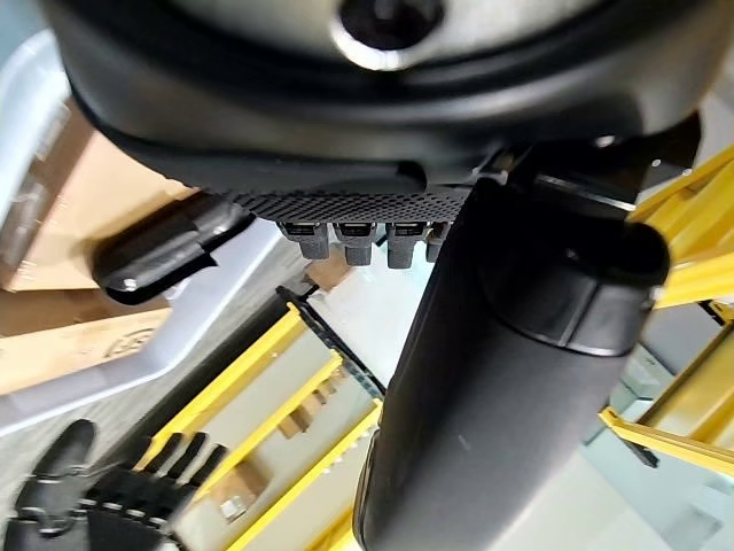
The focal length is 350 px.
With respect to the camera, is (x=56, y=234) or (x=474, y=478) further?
(x=56, y=234)

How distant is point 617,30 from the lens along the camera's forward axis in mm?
34

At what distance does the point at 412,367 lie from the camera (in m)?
0.07

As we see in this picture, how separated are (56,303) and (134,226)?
0.483 feet

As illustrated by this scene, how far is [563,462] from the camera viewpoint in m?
0.06

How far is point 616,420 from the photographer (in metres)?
0.89

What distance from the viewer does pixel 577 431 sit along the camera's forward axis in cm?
5.7

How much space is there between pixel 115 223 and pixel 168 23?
532mm

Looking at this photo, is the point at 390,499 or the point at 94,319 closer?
the point at 390,499

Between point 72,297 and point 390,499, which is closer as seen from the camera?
point 390,499

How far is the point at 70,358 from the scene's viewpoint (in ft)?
1.70

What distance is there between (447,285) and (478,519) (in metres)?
0.05

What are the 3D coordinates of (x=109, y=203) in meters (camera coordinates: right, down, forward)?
(-0.338, -0.108, 0.428)

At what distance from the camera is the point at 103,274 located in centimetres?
45.0

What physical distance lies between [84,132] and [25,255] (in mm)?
169

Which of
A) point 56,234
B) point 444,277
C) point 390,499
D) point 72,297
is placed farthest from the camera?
point 72,297

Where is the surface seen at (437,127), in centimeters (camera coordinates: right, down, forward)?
(0.7, -2.1, 4.4)

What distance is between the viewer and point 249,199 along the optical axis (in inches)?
3.14

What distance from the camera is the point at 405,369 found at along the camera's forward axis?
2.74 inches

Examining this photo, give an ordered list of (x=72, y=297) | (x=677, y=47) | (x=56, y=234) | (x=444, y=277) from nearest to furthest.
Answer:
1. (x=677, y=47)
2. (x=444, y=277)
3. (x=56, y=234)
4. (x=72, y=297)

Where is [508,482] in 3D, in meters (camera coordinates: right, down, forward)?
(0.023, 0.035, 0.063)

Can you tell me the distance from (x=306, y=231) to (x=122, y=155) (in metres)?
0.40

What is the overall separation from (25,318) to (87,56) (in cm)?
57.1
